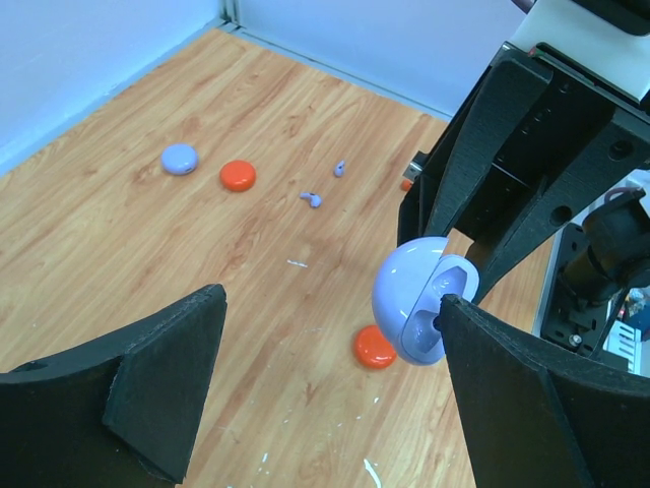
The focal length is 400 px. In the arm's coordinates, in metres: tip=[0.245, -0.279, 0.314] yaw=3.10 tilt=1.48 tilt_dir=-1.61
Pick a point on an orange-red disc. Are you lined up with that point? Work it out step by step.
Orange-red disc: pixel (376, 353)
Where the gripper would land if lowered vertically: (310, 437)
Gap right in the picture ≈ 0.067 m
Gap up in the picture ≈ 0.084 m
Picture right, in the arm's axes = (cos(yaw), sin(yaw)) = (cos(3.10), sin(3.10)) = (-0.999, 0.042)
Picture up, in the arm's axes = (-sin(yaw), cos(yaw)) = (-0.042, -0.999)
Move = gap right × picture right + gap up × picture up = 0.067 × (-0.999, 0.042) + 0.084 × (-0.042, -0.999) = (-0.070, -0.081) m
Target = tip + move = (0.245, -0.279) + (-0.070, -0.081) = (0.175, -0.360) m
Distance to move = √((-0.070)² + (-0.081)²) = 0.107 m
Lined up (within 0.02 m)? 0.107 ≥ 0.02, so no
